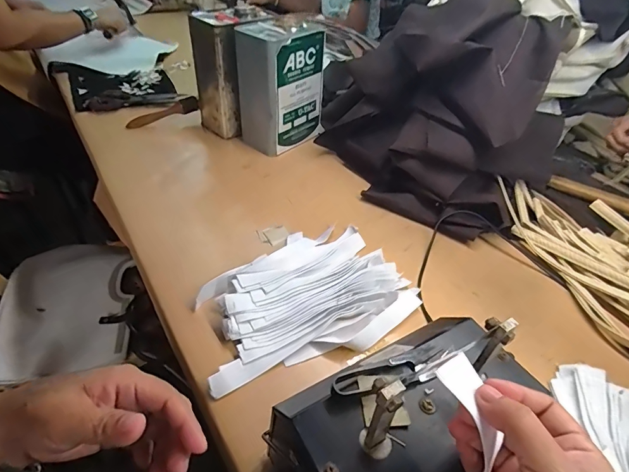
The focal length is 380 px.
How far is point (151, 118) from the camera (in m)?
0.871
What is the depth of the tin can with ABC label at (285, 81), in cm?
80.4
